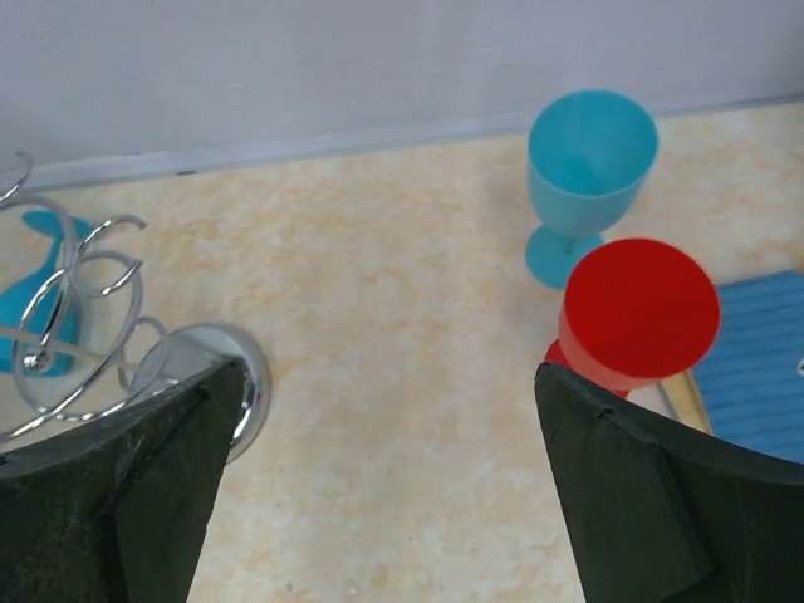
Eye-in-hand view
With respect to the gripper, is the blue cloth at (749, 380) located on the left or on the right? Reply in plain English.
I'm going with right.
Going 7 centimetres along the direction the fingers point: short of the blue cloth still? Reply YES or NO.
YES
